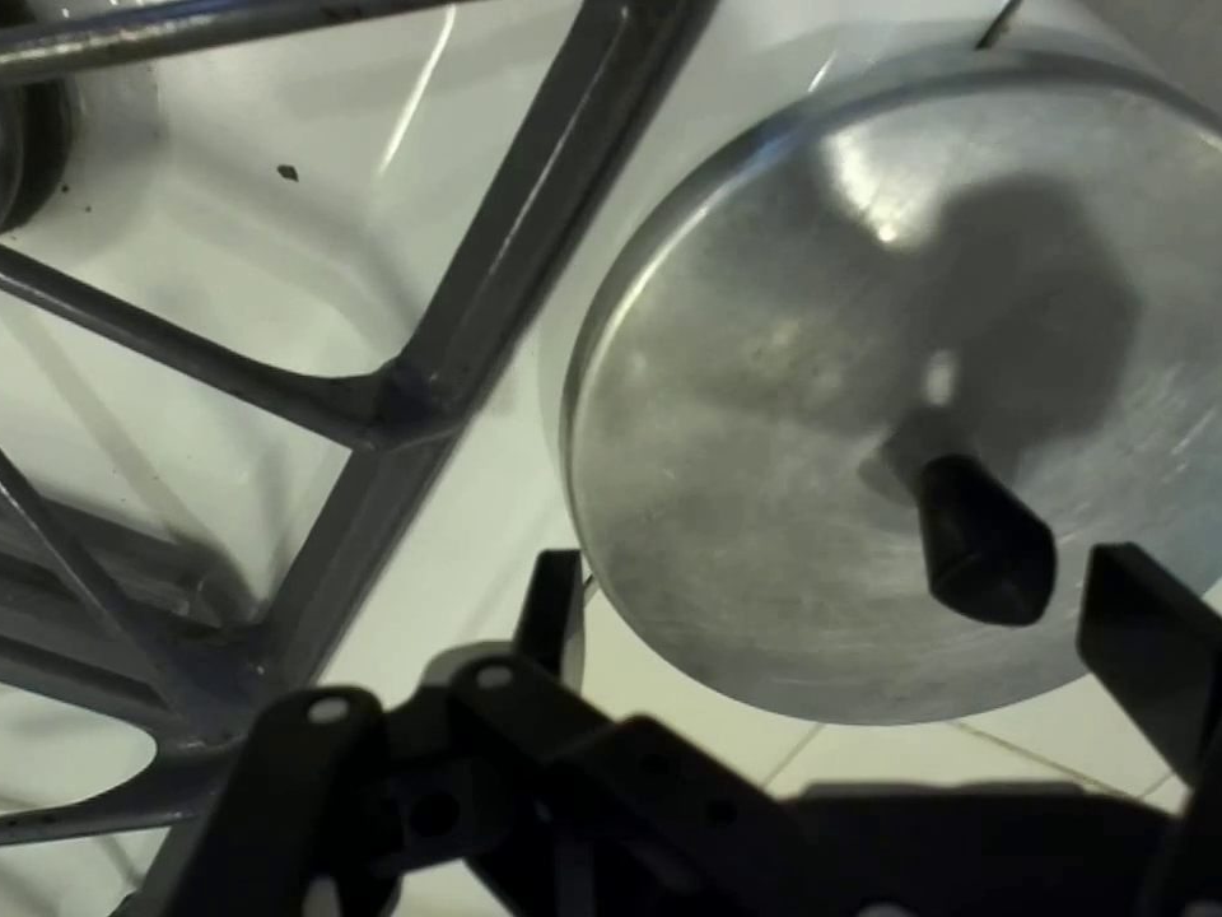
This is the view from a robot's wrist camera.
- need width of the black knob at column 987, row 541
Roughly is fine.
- about 2 centimeters
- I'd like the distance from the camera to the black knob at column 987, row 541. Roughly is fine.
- about 16 centimeters
